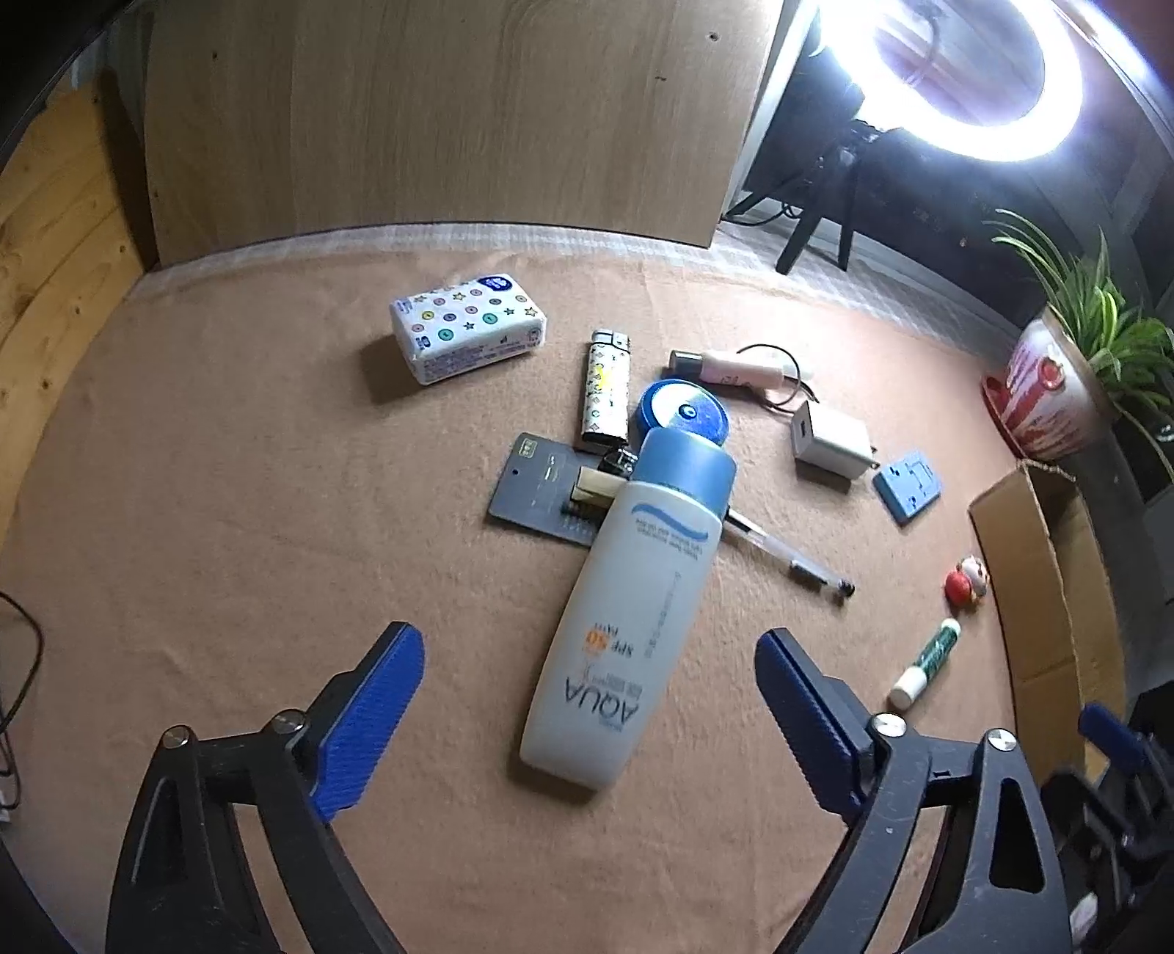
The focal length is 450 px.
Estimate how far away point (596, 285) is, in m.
0.295
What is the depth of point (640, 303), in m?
0.295
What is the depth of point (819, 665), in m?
0.189
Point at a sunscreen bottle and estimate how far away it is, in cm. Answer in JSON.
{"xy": [632, 616], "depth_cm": 15.5}
